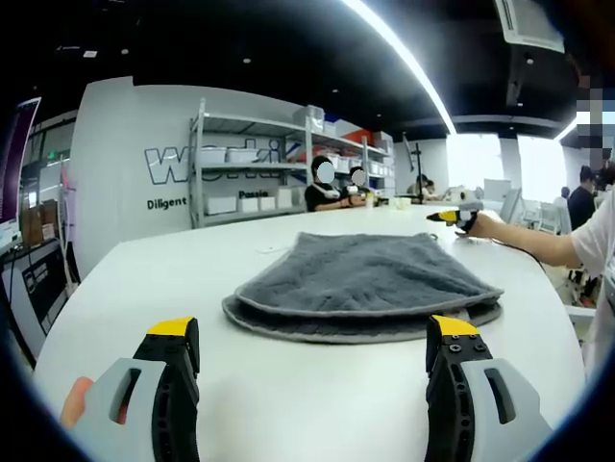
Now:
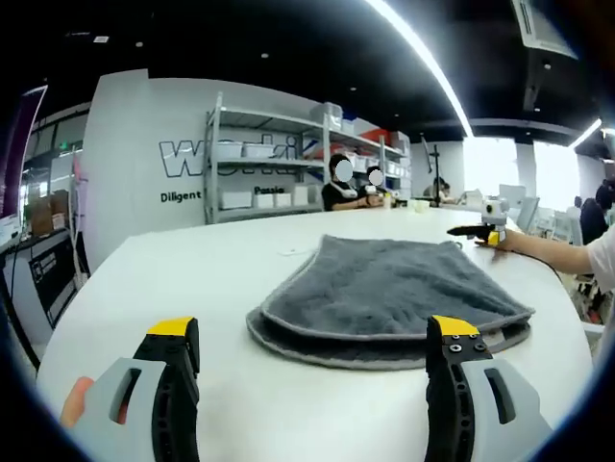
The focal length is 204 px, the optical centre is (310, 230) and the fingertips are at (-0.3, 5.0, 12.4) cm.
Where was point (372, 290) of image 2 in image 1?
[337, 276]
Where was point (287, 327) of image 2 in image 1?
[257, 307]
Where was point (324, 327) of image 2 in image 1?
[288, 306]
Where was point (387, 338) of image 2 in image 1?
[345, 314]
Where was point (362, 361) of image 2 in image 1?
[321, 335]
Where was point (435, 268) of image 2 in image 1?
[405, 257]
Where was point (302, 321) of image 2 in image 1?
[270, 302]
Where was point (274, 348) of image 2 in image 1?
[245, 326]
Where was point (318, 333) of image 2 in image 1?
[283, 310]
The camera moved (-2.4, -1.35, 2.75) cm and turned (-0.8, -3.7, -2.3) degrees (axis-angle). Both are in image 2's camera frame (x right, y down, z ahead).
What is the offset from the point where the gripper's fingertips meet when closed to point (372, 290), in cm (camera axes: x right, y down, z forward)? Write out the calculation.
Same point in image 1: (337, 276)
Lens distortion: too large to triangulate
Estimated depth ≈ 22.8 cm
Right of the camera ≈ 7.3 cm
Down from the camera ≈ 7.1 cm
From the fingertips = (right, down, depth) − fingertips = (7.3, 7.1, 22.8) − (-0.3, 5.0, 12.4) = (7.6, 2.1, 10.4) cm
Between the fingers? no
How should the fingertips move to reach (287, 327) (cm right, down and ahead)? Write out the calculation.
Same point in image 1: (257, 307)
Lens distortion: too large to triangulate
Estimated depth ≈ 15.9 cm
Right of the camera ≈ -2.0 cm
Down from the camera ≈ 8.3 cm
From the fingertips = (right, down, depth) − fingertips = (-2.0, 8.3, 15.9) − (-0.3, 5.0, 12.4) = (-1.7, 3.3, 3.5) cm
Between the fingers? no
